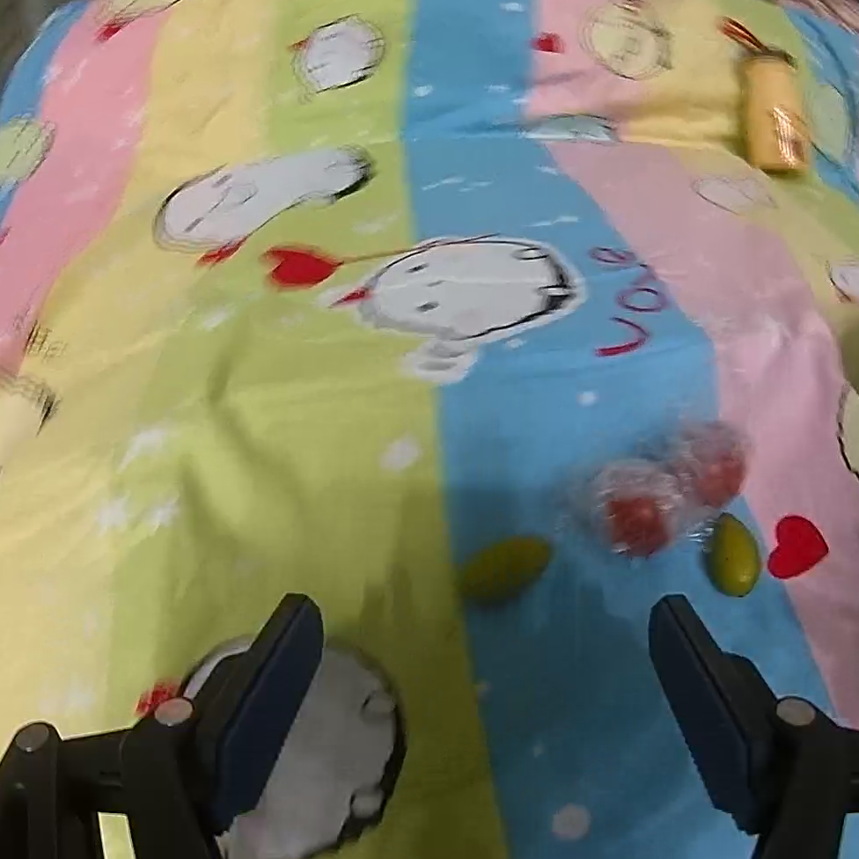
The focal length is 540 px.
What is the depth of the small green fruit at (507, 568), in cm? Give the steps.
Real span ~ 3.5 cm
Endpoints: (458, 593), (550, 547)
Span in the image = sqrt((550 - 458)**2 + (593 - 547)**2) = 103 px
Distance from the camera = focal length * real span / span in the image = 540 * 3.5 / 103 = 18.3 cm
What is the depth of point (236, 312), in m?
0.21
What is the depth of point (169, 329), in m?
0.21
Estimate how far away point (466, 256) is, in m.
0.27
